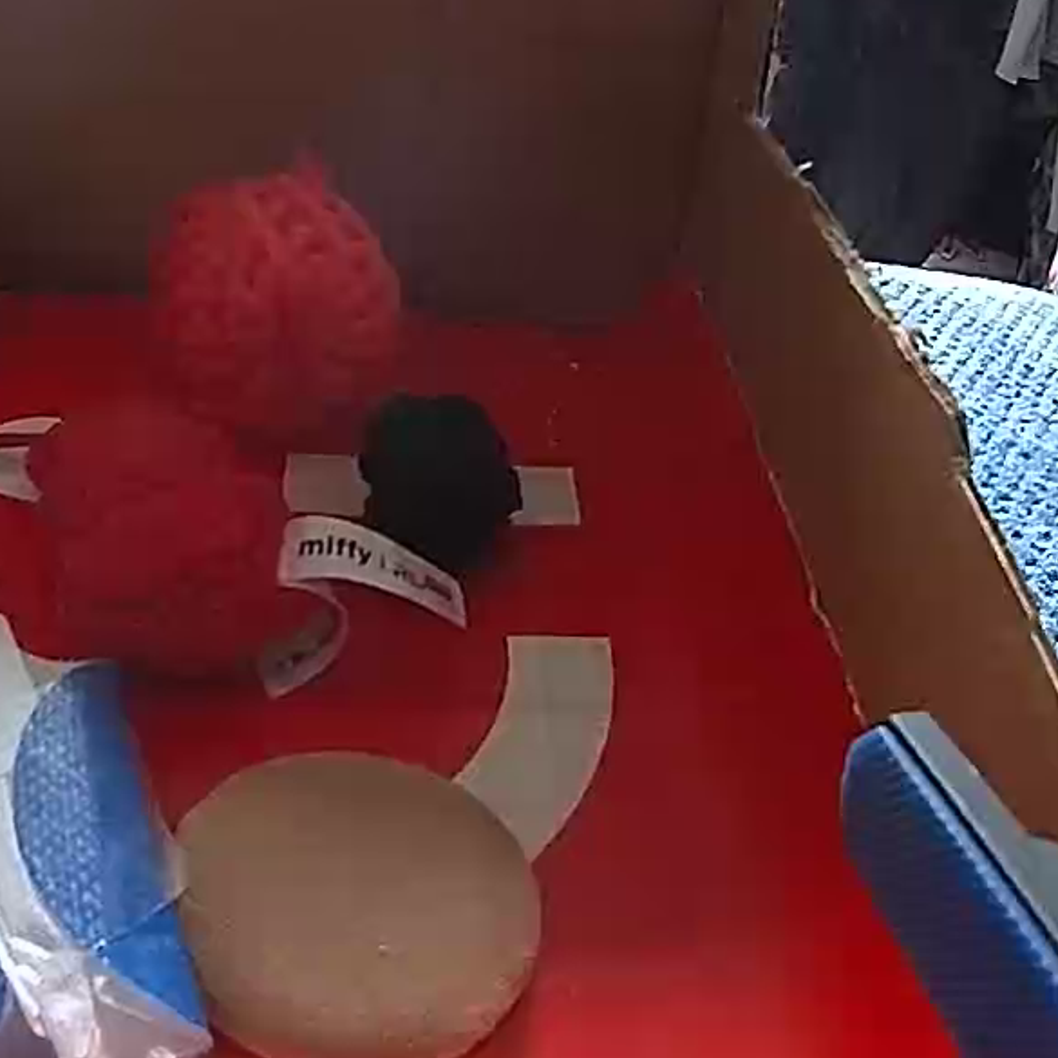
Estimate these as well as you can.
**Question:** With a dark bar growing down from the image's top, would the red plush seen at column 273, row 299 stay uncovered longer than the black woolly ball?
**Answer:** no

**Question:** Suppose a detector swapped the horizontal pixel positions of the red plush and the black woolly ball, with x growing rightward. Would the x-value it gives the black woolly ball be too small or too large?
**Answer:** too small

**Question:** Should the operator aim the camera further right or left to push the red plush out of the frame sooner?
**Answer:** right

